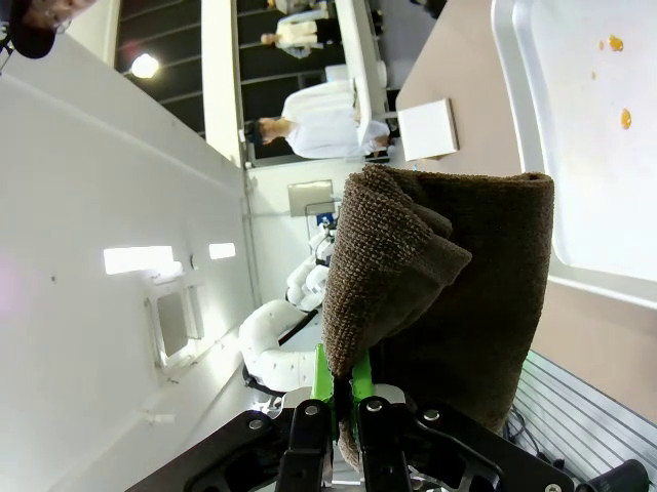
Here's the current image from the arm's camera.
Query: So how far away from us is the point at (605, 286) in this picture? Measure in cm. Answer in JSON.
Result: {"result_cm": 27.7}
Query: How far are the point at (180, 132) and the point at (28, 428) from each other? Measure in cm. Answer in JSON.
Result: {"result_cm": 340.5}
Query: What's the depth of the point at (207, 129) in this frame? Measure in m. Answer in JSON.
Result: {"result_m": 5.443}
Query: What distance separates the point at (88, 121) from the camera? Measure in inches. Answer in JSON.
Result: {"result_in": 83.3}
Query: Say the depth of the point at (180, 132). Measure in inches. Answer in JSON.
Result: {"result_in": 150.1}
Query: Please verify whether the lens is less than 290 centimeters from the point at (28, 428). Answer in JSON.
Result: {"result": true}
